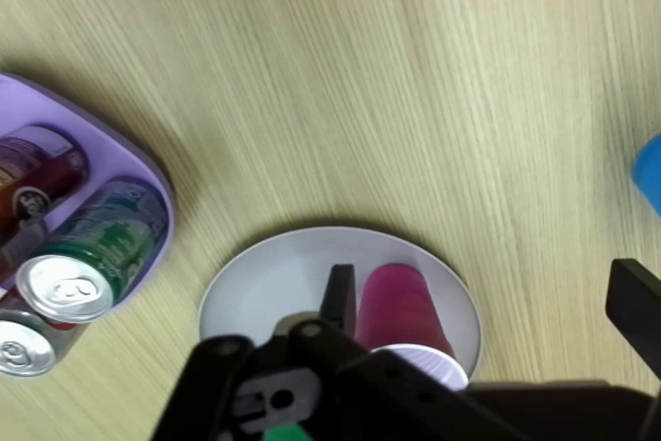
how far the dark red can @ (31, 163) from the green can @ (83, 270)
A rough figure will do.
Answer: 0.09 m
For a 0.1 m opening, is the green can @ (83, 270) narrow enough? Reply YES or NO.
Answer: YES
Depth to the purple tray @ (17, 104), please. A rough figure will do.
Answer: 0.34 m
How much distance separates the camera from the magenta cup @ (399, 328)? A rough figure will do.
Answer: 0.31 m
